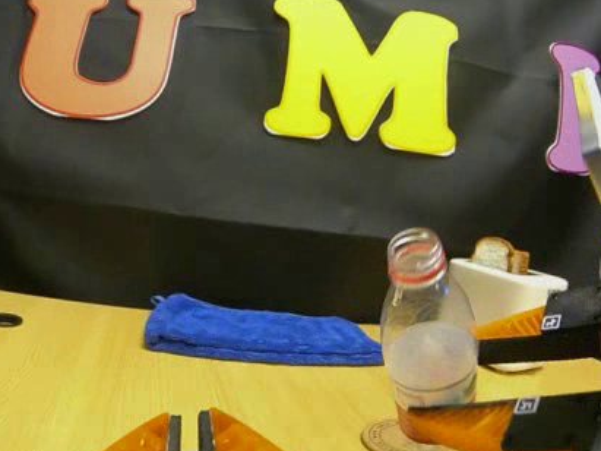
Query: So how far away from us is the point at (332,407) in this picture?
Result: Roughly 454 millimeters.
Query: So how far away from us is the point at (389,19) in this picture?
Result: Roughly 735 millimeters.
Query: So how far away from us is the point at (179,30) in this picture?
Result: Roughly 693 millimeters.
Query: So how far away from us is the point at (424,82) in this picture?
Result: Roughly 748 millimeters.
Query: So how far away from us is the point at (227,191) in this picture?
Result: Roughly 707 millimeters.
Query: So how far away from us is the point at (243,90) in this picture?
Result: Roughly 712 millimeters.
